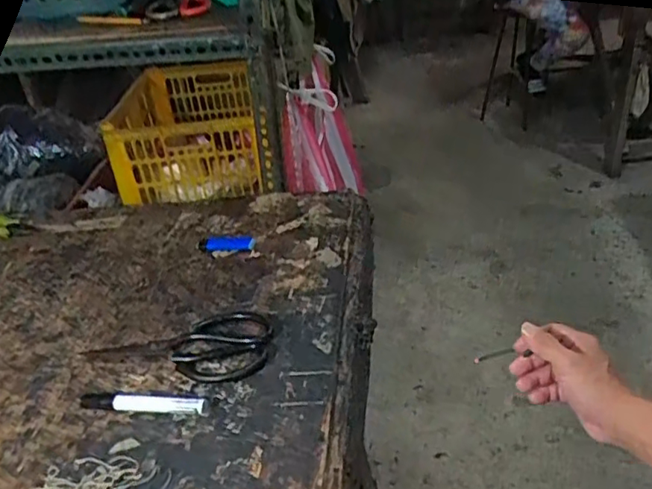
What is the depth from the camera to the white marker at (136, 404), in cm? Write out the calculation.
Edge pixels: (80, 400), (208, 406)
Real size parallel to the image plane ~ 13.2 cm
Apparent size = sqrt((208 - 80)**2 + (406 - 400)**2) = 128 px
Focal length ~ 590 px
Distance from the camera = focal length * real size / apparent size = 590 * 13.2 / 128 = 60.8 cm
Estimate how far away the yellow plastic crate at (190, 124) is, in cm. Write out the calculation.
Edge pixels: (99, 129), (256, 129)
Real size parallel to the image plane ~ 32.6 cm
Apparent size = 256 - 99 = 157 px
Distance from the camera = focal length * real size / apparent size = 590 * 32.6 / 157 = 122.5 cm
